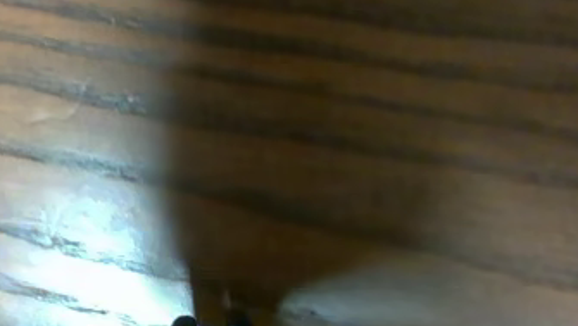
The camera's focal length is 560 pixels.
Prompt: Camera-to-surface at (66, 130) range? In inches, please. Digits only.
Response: 3.7

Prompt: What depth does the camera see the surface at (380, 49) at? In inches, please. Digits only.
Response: 3.6

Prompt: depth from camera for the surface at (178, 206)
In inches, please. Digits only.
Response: 3.8

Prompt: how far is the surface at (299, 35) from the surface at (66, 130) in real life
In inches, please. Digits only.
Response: 1.7

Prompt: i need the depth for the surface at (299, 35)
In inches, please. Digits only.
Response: 3.5

